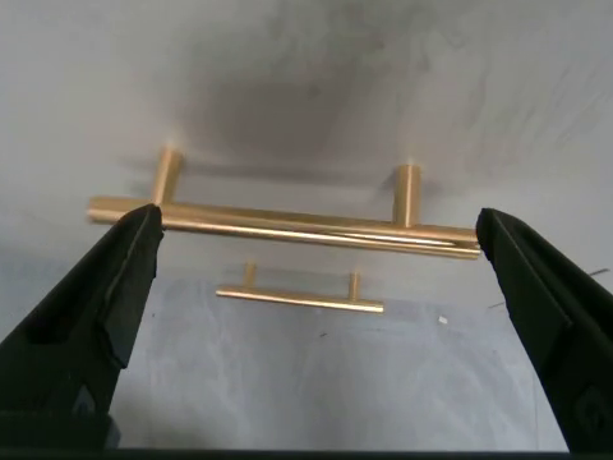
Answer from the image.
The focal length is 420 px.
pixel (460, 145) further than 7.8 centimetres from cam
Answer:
Yes.
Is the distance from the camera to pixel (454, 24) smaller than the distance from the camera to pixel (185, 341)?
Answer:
Yes.
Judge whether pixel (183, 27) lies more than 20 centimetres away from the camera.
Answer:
No.
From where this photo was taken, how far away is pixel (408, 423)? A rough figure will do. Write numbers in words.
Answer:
Fifty-two centimetres.
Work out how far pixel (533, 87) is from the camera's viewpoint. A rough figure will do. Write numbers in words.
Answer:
Eleven centimetres.
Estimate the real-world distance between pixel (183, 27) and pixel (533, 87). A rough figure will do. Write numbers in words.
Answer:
Nine centimetres.
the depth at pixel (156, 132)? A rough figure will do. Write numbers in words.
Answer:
Sixteen centimetres.
